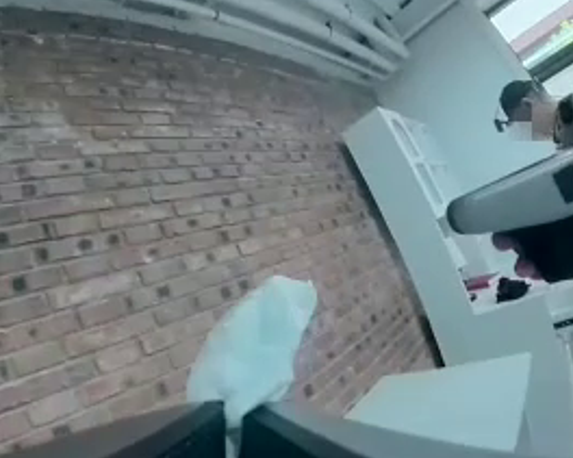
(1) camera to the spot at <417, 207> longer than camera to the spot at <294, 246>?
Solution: yep
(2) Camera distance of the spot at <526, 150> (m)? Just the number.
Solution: 2.24
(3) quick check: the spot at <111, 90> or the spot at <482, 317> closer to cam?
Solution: spot at <111, 90>
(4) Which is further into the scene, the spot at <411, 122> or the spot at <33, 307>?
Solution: spot at <411, 122>
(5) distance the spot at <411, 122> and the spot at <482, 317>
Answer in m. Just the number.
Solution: 1.25
